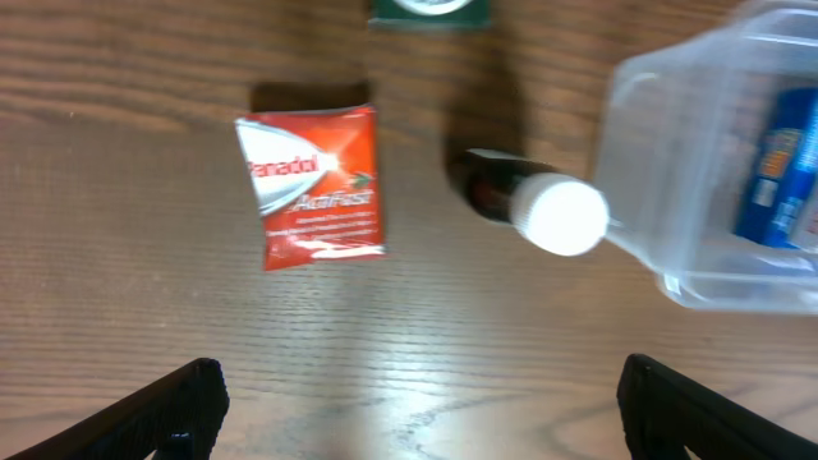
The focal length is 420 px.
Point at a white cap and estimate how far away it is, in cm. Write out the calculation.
Location: (560, 217)
Endpoints: (515, 191), (603, 235)
Size in pixels = sqrt((603 - 515)^2 + (235 - 191)^2) = 98 px
Physical size: about 3.8 cm
Depth = focal length * physical size / size in pixels = 420 * 3.8 / 98 = 16.3 cm
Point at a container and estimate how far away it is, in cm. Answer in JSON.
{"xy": [697, 90], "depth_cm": 17.8}
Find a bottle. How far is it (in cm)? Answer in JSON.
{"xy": [515, 191], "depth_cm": 17.1}
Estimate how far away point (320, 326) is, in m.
0.279
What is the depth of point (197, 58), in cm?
23.0
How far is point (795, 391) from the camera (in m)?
0.345
